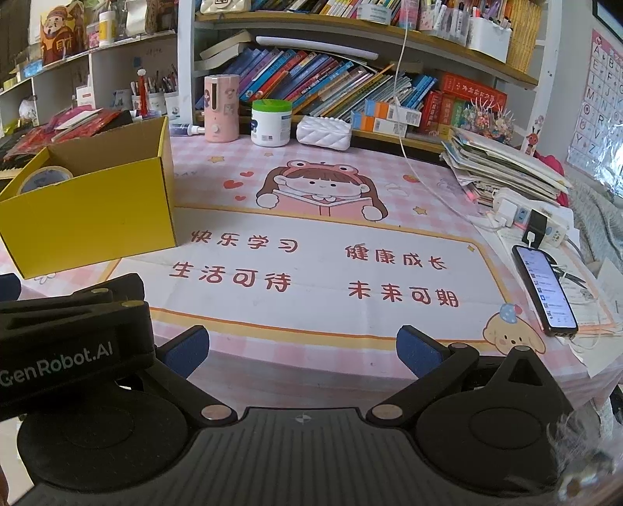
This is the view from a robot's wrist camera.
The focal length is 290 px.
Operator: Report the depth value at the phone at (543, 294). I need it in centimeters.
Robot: 29.8 cm
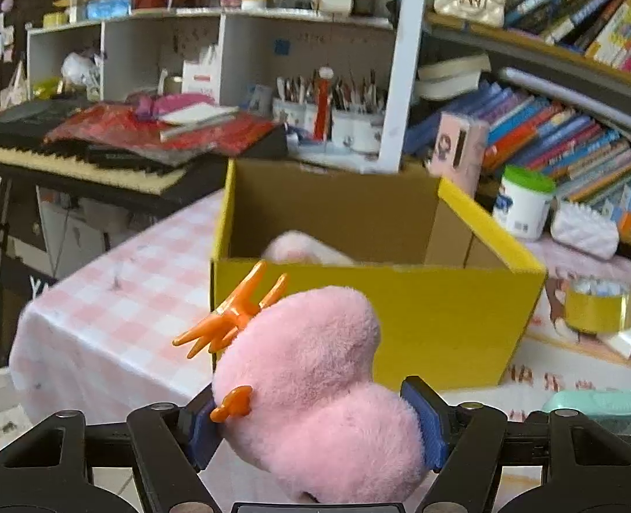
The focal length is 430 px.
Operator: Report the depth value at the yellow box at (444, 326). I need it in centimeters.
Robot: 30.0 cm
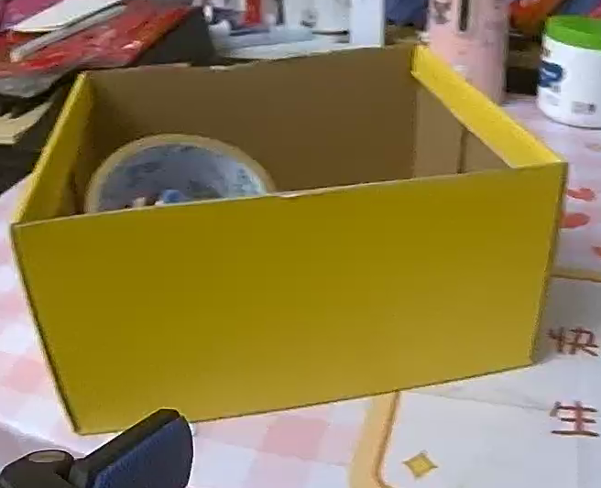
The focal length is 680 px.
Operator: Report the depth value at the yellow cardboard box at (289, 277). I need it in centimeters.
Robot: 29.2 cm
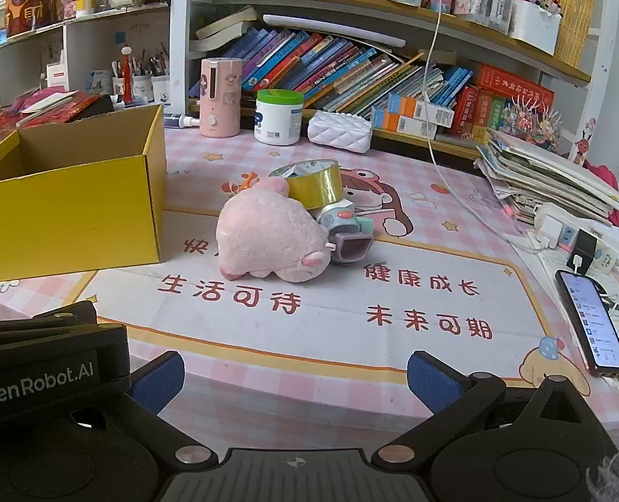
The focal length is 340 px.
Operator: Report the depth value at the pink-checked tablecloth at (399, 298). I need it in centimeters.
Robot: 34.5 cm
